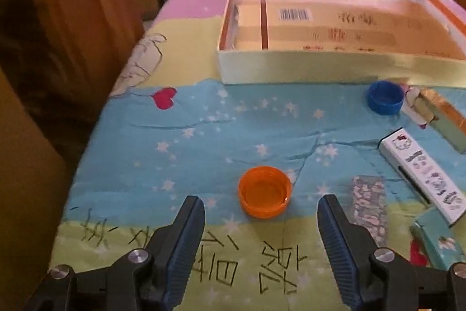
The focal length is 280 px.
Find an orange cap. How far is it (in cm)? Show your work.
Position in the image: (263, 188)
Opposite edges: (238, 183), (289, 200)
Span in the image = √((289 - 238)² + (200 - 183)²) = 54 px
Actual span ≈ 3.0 cm
Distance from the camera = focal length · actual span / span in the image = 280 · 3.0 / 54 = 15.6 cm
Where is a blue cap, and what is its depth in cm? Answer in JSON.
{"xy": [386, 96], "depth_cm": 21.2}
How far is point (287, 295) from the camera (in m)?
0.12
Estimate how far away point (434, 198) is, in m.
0.15
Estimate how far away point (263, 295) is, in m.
0.12
